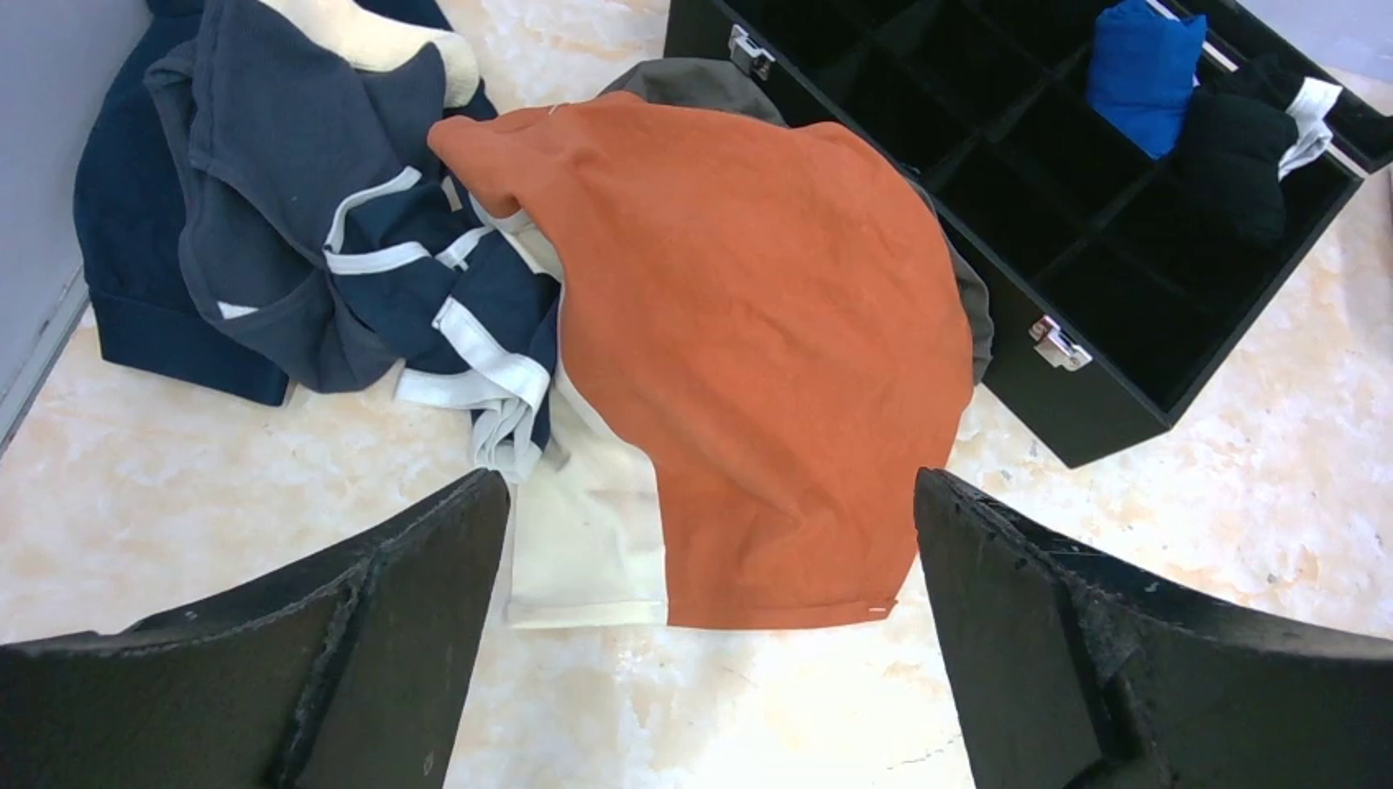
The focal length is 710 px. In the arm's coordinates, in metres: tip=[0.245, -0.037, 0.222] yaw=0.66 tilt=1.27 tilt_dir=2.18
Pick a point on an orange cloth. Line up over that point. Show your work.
Orange cloth: at (766, 341)
Spot straight below the gripper: (634, 600)
Error right in the picture ≈ 0.054 m
Error up in the picture ≈ 0.115 m
Picture right, in the arm's axes = (cos(yaw), sin(yaw)) = (cos(0.66), sin(0.66)) = (0.790, 0.613)
Picture up, in the arm's axes = (-sin(yaw), cos(yaw)) = (-0.613, 0.790)
Move = error right × picture right + error up × picture up = 0.054 × (0.790, 0.613) + 0.115 × (-0.613, 0.790) = (-0.028, 0.124) m
New position = tip + move = (0.245, -0.037) + (-0.028, 0.124) = (0.217, 0.087) m
Length of the move = √((-0.028)² + 0.124²) = 0.127 m
Lined up before the move (within 0.02 m)? 0.127 ≥ 0.02, so no
